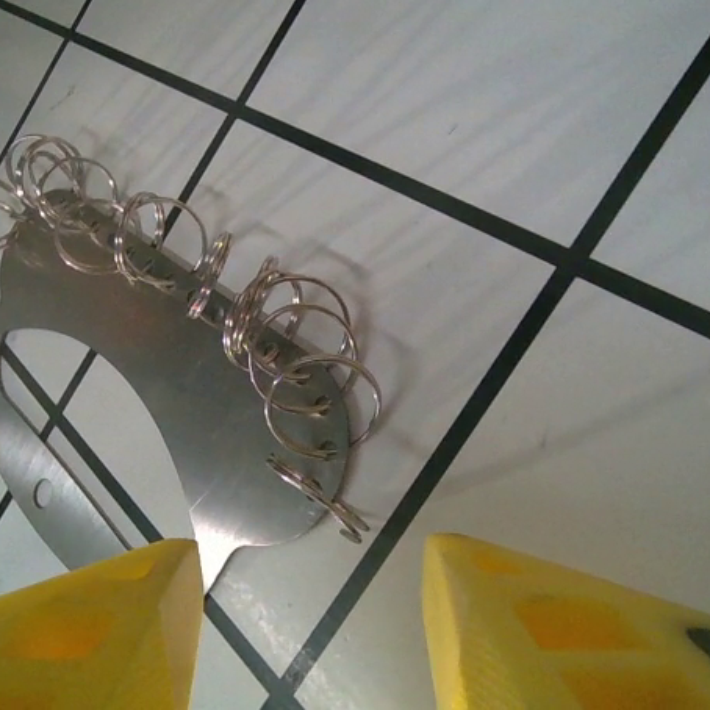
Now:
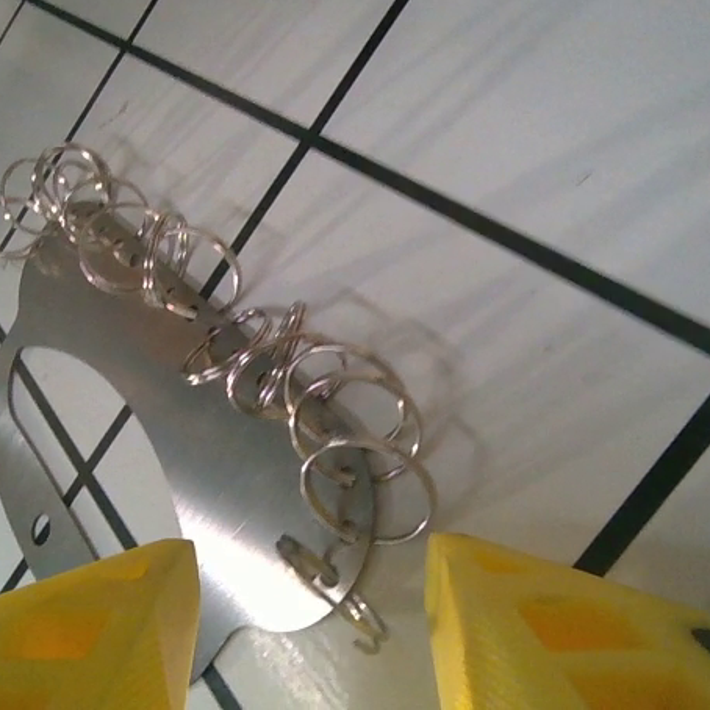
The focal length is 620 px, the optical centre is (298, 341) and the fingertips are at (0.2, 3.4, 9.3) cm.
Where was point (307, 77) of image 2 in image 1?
[232, 56]
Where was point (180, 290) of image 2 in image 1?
[157, 261]
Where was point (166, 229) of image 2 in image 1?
[138, 205]
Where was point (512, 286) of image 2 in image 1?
[405, 220]
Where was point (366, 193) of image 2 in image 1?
[287, 154]
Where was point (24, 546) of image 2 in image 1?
[23, 506]
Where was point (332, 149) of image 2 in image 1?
[255, 118]
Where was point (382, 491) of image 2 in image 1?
[349, 399]
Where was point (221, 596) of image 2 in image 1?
[216, 525]
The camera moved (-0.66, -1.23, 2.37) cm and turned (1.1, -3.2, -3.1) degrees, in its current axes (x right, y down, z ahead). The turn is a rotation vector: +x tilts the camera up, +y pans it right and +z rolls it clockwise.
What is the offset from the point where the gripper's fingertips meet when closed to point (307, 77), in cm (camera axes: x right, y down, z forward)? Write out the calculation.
Match in image 1: (232, 56)
Lens distortion: small
With the camera's turn undone = (232, 56) rotated by (-1.1, 3.2, 3.1) degrees = (282, 69)
Parallax in x = 282 − 307 = -25 px
Pixels from centre = 282 − 298 = -16 px
Depth = (focal length × move right − pixels from centre × move ahead) ÷ parallax = (620 × (-0.66) − (-16) × 2.37) ÷ (-25) = (-409.2 − (-37.92)) ÷ (-25) = -371.28 ÷ (-25) = 14.9 cm
Right of the camera = (x − centre x) × depth ÷ focal length = (307 − 298) × 14.9 ÷ 620 = 0.2 cm
Down from the camera = (y − centre y) × depth ÷ focal length = (77 − 341) × 14.9 ÷ 620 = -6.3 cm
Offset = (right, down, depth) − fingertips = (0.2, -6.3, 14.9) − (0.2, 3.4, 9.3) = (0.0, -9.7, 5.6) cm
Between the fingers? no
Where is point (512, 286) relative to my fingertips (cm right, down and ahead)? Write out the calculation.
Match in image 1: (405, 220)
Lens distortion: small
With the camera's turn undone = (405, 220) rotated by (-1.1, 3.2, 3.1) degrees = (447, 238)
Parallax in x = 447 − 512 = -65 px
Pixels from centre = 447 − 298 = 149 px
Depth = (focal length × move right − pixels from centre × move ahead) ÷ parallax = (620 × (-0.66) − 149 × 2.37) ÷ (-65) = (-409.2 − 353.13) ÷ (-65) = -762.33 ÷ (-65) = 11.7 cm
Right of the camera = (x − centre x) × depth ÷ focal length = (512 − 298) × 11.7 ÷ 620 = 4.0 cm
Down from the camera = (y − centre y) × depth ÷ focal length = (286 − 341) × 11.7 ÷ 620 = -1.0 cm
Offset = (right, down, depth) − fingertips = (4.0, -1.0, 11.7) − (0.2, 3.4, 9.3) = (3.8, -4.4, 2.4) cm
Between the fingers? no
